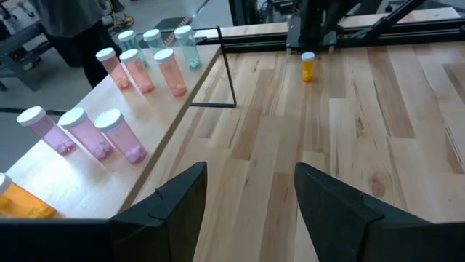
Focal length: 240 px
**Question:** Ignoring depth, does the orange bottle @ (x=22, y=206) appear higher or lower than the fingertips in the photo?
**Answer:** The orange bottle @ (x=22, y=206) is lower in the photo.

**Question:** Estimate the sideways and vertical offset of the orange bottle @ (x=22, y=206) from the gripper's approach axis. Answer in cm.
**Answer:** It's 19.9cm left and 7.7cm down in the gripper's frame.

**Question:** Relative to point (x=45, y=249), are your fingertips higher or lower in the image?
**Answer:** The fingertips are higher in the image.

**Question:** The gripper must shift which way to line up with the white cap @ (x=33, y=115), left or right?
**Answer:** Left, judging by the image.

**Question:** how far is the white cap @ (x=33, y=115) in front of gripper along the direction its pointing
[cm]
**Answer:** Around 14.8cm forward.

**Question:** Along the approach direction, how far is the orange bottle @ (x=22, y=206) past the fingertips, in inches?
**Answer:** Around 3.0in to go.

